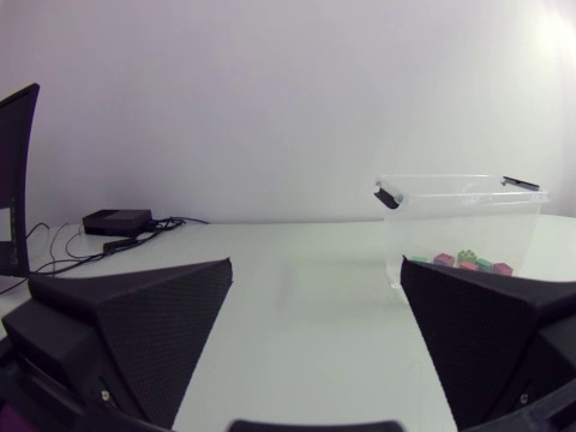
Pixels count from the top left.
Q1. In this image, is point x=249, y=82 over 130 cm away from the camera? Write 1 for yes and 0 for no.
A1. 0

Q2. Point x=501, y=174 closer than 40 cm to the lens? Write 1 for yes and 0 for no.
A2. 0

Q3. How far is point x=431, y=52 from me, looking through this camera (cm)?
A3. 62.7

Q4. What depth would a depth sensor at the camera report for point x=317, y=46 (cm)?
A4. 65.9

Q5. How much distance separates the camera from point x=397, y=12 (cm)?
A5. 59.9

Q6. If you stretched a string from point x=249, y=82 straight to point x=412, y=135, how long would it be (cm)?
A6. 50.2

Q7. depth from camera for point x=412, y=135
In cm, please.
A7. 71.2

